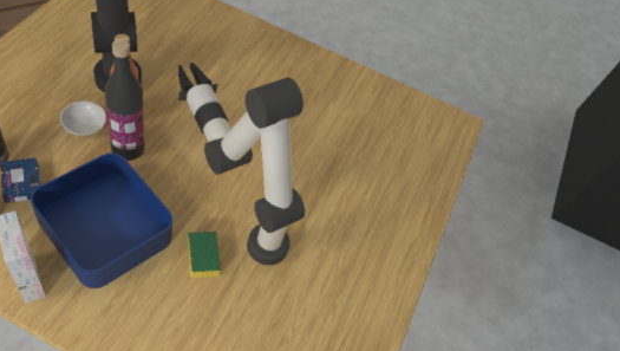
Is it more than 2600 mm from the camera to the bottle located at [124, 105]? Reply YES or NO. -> NO
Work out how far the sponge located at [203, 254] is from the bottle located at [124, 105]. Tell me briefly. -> ~340 mm
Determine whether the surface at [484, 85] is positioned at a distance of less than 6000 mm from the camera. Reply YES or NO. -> YES
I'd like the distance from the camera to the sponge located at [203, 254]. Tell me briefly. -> Around 1106 mm.
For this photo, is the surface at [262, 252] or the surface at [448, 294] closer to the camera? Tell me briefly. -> The surface at [262, 252] is the nearer one.
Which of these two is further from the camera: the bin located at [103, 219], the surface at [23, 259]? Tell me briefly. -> The bin located at [103, 219] is farther.
